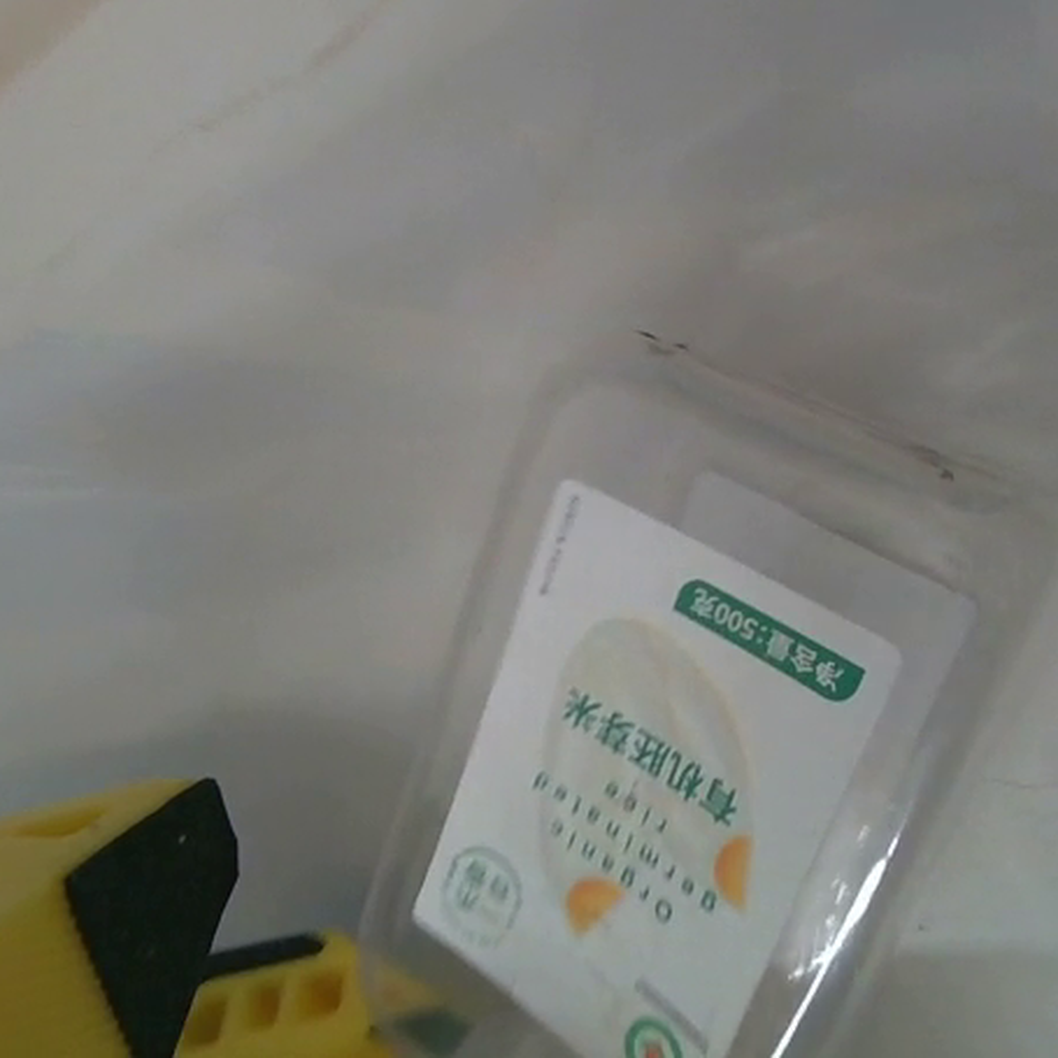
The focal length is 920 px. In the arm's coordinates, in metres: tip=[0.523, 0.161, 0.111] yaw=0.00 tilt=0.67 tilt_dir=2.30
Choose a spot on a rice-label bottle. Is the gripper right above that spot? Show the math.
Rice-label bottle: pixel (703, 782)
Going straight down, the gripper lands at: (803, 744)
Error right in the picture ≈ -0.016 m
Error up in the picture ≈ -0.007 m
Picture right, in the arm's axes = (cos(yaw), sin(yaw)) = (cos(0.00), sin(0.00)) = (1.000, 0.000)
Picture up, in the arm's axes = (-sin(yaw), cos(yaw)) = (0.000, 1.000)
Move = error right * picture right + error up * picture up = -0.016 * (1.000, 0.000) + (-0.007) * (0.000, 1.000) = (-0.016, -0.007) m
Goal = tip + move = (0.523, 0.161) + (-0.016, -0.007) = (0.507, 0.154) m
Length of the move = sqrt((-0.016)^2 + (-0.007)^2) = 0.017 m
Lined up (within 0.02 m)? 0.017 < 0.02, so yes
